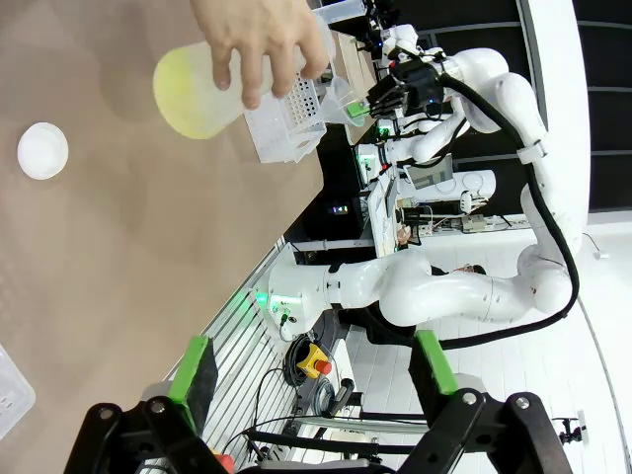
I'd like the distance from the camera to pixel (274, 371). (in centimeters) 88.8cm
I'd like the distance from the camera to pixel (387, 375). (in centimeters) 282.7cm
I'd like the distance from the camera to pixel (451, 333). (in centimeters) 306.7cm
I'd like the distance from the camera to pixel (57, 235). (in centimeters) 27.4cm
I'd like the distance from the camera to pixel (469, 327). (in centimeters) 304.4cm
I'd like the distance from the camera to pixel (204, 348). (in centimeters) 13.9cm
